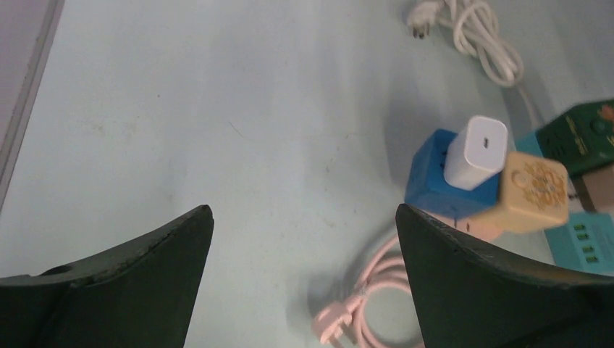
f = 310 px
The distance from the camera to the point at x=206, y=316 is 29.6 cm.
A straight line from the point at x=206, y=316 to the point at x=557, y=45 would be 55.5 cm long.
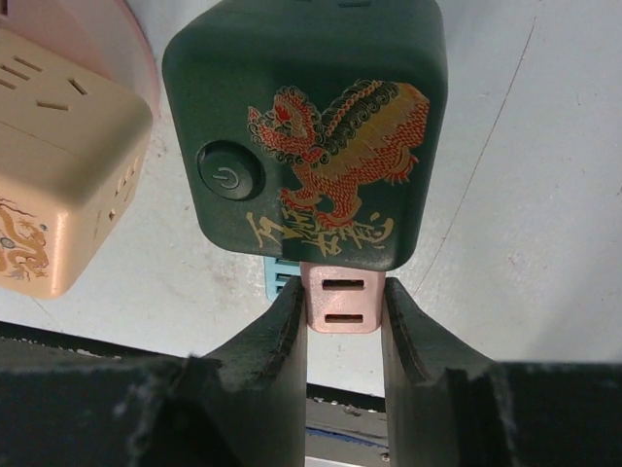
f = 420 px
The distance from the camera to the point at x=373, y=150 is 8.4 cm.
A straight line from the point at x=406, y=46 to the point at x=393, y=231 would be 4.0 cm long.
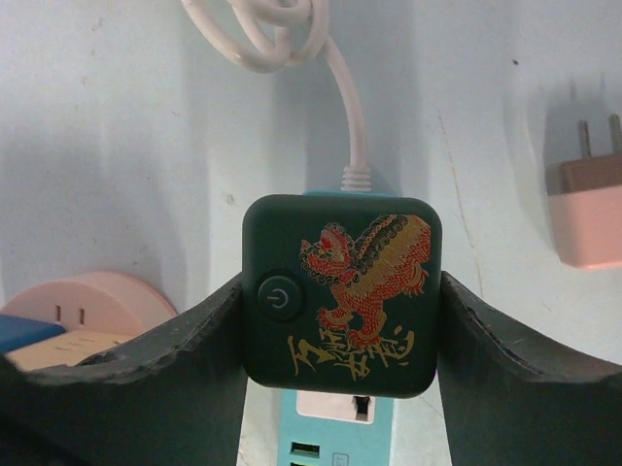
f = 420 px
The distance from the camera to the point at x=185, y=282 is 20.9 cm.
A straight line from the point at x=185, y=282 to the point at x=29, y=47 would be 14.2 cm long.
